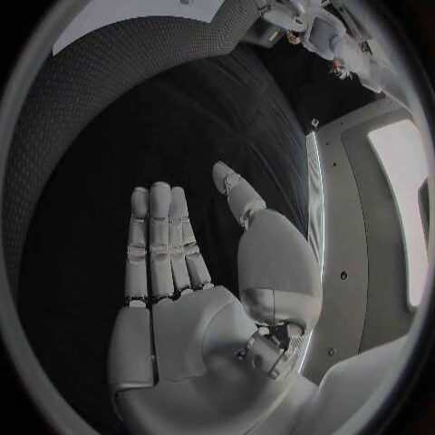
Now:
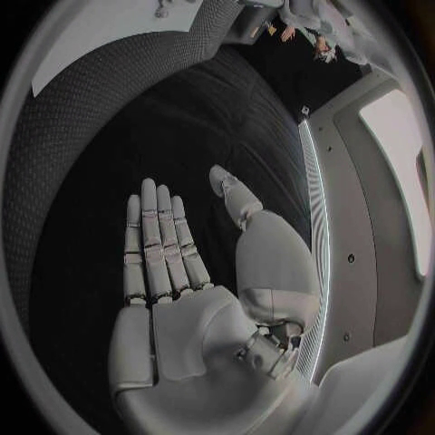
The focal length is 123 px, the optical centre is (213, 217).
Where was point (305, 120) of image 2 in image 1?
[314, 132]
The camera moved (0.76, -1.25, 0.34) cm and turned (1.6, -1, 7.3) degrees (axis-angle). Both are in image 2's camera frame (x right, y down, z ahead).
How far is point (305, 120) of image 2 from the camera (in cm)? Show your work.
Same point in image 1: (314, 132)
Lens distortion: too large to triangulate
Depth ≈ 202.0 cm
